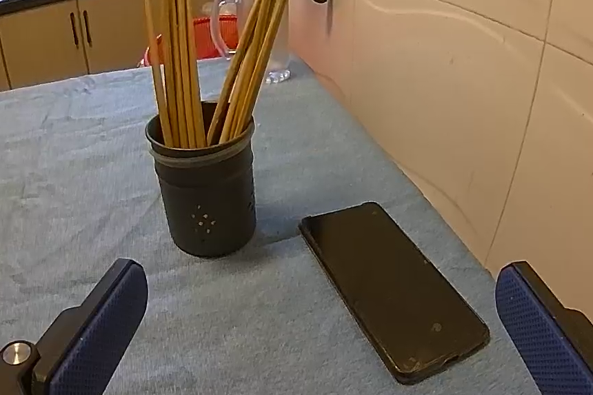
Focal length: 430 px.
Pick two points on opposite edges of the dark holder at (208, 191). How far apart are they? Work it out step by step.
Physical span ≈ 7.1 cm
Opposite edges: (160, 187), (253, 185)
Span in pixels = √((253 − 160)² + (187 − 185)²) = 93 px
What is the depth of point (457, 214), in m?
0.543
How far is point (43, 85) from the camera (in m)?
0.633
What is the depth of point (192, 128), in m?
0.323
